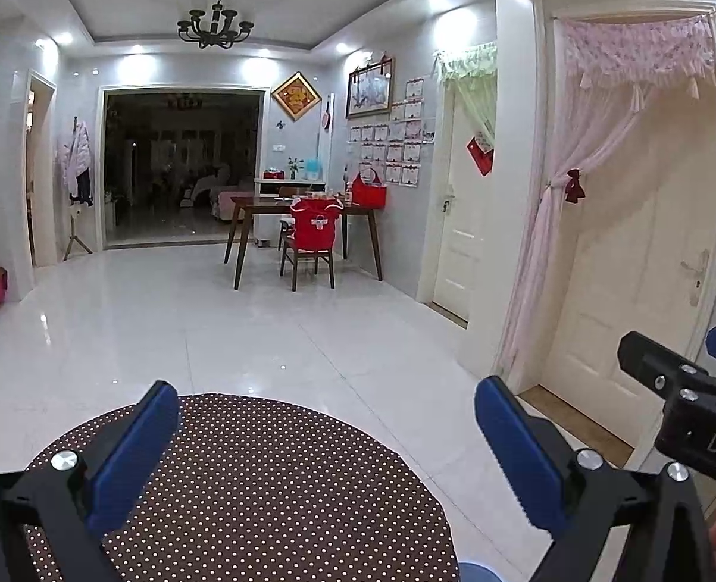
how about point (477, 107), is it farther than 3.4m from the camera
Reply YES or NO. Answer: NO
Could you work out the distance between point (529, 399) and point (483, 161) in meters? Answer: 1.66m
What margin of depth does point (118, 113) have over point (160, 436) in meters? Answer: 3.72m
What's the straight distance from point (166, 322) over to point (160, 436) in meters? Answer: 2.49m
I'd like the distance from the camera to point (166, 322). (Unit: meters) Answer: 2.25m
